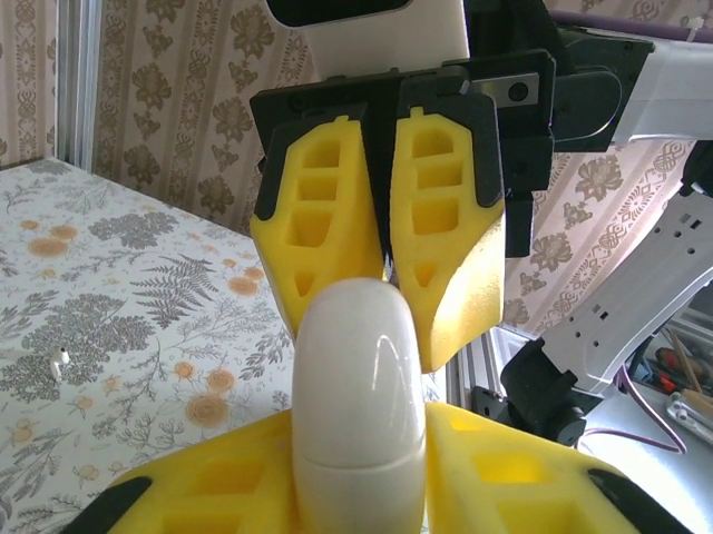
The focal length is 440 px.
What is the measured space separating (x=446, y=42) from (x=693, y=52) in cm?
18.8

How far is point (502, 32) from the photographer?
0.198 m

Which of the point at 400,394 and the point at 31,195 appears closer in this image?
the point at 400,394

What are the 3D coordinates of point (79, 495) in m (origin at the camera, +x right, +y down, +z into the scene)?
(-0.209, 0.170, 0.319)

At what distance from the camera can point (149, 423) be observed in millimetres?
386

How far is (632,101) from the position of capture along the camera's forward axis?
0.235 meters

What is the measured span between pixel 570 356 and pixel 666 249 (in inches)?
4.92

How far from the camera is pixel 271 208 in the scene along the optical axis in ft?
0.355

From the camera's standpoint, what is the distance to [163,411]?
401 mm

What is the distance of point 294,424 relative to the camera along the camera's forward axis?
0.064m

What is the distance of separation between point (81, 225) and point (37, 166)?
181 mm

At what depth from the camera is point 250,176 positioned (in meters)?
0.736

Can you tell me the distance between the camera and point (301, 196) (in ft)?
0.369

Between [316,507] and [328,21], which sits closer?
[316,507]

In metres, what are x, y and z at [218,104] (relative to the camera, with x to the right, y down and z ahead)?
(-0.227, -0.263, 0.692)

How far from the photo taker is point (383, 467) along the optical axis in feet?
0.197

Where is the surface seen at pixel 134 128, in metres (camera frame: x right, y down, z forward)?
(-0.385, -0.237, 0.733)

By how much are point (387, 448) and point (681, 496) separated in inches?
27.60

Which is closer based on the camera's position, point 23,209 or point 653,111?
point 653,111

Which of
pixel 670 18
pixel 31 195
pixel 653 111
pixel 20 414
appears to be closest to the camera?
pixel 653 111

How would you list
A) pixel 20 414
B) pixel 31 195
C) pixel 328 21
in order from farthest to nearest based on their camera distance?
pixel 31 195 → pixel 20 414 → pixel 328 21

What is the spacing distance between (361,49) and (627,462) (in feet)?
2.160

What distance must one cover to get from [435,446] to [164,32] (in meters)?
0.771
